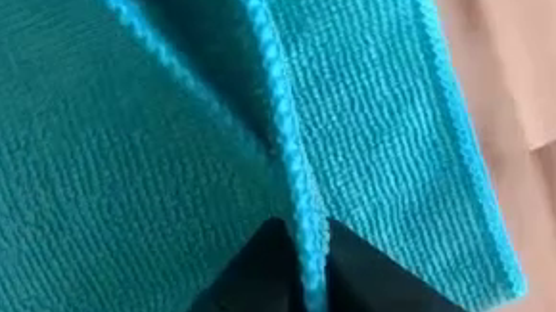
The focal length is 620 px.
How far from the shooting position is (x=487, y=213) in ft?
0.516

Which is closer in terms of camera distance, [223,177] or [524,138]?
[223,177]

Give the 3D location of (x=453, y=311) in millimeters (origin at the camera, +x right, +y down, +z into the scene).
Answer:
(20, 18, 72)

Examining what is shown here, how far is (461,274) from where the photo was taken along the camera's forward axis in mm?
159

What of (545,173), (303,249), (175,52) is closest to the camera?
(303,249)

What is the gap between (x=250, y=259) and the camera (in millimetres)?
88

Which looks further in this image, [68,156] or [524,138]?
[524,138]

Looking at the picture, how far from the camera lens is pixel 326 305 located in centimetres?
8.9

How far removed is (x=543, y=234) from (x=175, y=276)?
3.90 inches

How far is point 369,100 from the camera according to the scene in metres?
0.146

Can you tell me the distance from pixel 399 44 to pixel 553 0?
45 mm

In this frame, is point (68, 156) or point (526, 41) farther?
point (526, 41)

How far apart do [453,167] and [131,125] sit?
77 mm

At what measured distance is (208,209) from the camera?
141 millimetres

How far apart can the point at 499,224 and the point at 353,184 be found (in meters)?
0.041

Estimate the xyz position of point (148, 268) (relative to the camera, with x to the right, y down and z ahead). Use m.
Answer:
(-0.030, 0.026, 0.143)

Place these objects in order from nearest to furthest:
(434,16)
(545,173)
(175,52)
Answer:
(175,52) → (434,16) → (545,173)

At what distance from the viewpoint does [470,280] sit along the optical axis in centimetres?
16.0

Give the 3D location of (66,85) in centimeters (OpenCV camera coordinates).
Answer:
(-4.6, -1.5, 13.3)

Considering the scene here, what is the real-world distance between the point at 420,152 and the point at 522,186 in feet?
0.116

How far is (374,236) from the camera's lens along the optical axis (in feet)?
0.499

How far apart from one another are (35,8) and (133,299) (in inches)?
2.71

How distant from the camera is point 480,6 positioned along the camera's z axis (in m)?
0.155
